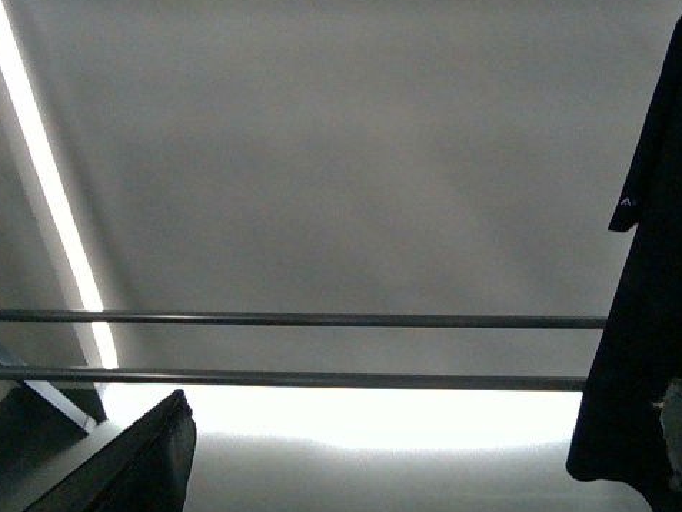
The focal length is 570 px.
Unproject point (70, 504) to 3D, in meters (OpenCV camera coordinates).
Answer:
(-0.033, 0.031, 0.071)

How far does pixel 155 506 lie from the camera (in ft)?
0.276

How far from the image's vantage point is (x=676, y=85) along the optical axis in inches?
24.39

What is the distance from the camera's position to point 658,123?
640 mm

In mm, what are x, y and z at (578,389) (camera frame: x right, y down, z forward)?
(364, 205, 849)

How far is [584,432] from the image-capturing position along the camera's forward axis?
0.855m

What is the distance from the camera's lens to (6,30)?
122.0 centimetres

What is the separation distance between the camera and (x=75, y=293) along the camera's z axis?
154.9 centimetres

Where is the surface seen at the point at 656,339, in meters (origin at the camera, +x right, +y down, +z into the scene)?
(0.424, 0.112, 0.739)

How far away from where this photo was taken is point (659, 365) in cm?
75.3

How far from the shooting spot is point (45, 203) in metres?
1.381

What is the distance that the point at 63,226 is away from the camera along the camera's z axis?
1445 millimetres
